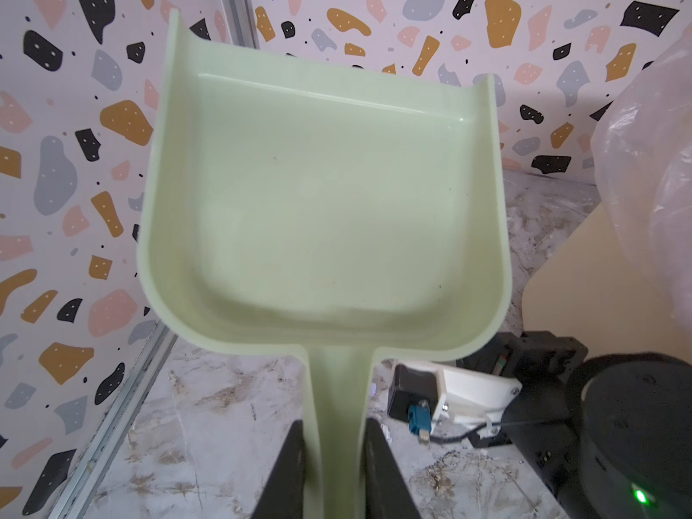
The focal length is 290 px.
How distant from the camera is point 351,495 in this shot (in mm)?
63

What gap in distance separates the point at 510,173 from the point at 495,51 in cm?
17.8

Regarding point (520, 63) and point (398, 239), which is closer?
point (398, 239)

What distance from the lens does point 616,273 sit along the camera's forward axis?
0.243m

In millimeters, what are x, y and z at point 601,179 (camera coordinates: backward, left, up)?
(-216, -178, 52)

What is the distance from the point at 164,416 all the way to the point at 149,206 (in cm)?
31.7

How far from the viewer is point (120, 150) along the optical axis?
316 mm

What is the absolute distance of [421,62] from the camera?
45.9 cm

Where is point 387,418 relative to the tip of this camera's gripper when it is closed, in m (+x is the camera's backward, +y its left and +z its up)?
(-0.225, -0.051, -0.109)

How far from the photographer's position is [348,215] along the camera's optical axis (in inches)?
5.13

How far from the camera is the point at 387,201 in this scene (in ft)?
0.441

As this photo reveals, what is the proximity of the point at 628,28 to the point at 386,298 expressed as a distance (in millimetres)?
503

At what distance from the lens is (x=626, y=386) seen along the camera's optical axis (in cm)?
14.1

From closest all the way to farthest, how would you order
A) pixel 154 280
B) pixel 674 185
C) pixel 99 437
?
pixel 154 280 < pixel 674 185 < pixel 99 437

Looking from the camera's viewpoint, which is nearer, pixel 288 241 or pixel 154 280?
pixel 154 280

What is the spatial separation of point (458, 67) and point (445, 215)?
0.418m

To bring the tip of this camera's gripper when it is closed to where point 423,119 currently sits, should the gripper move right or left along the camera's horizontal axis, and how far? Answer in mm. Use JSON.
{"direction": "right", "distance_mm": 41}

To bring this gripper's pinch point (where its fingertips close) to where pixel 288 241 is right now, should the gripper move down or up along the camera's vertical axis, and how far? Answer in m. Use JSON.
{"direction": "up", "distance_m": 0.062}

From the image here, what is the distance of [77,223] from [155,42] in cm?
21.2

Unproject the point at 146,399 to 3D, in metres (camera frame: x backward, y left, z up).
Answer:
(-0.316, 0.230, -0.151)

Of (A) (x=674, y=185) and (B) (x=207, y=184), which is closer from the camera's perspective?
(B) (x=207, y=184)

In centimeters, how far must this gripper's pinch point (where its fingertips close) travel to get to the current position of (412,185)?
10.4

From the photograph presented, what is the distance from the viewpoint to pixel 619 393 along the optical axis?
0.141 meters

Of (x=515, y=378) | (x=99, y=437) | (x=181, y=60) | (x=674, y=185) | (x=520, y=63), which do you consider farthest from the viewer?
(x=520, y=63)

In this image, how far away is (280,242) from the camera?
12.3 centimetres

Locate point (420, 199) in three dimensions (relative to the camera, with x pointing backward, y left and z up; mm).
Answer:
(-137, -34, 25)

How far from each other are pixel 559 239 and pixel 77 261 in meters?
0.618
